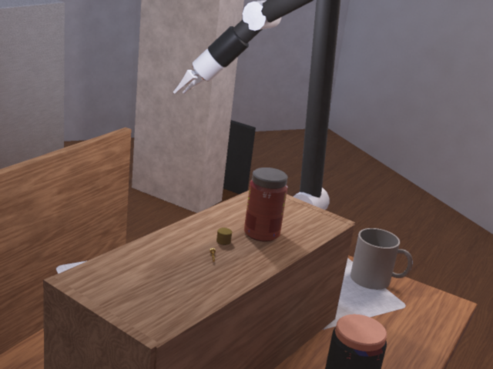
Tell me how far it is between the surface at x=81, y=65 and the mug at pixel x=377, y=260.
123.2in
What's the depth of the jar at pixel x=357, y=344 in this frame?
40.0in
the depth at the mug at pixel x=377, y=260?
55.1in
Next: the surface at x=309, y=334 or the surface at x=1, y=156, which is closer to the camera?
the surface at x=309, y=334
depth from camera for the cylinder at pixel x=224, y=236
42.9in
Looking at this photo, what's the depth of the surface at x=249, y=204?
43.6in
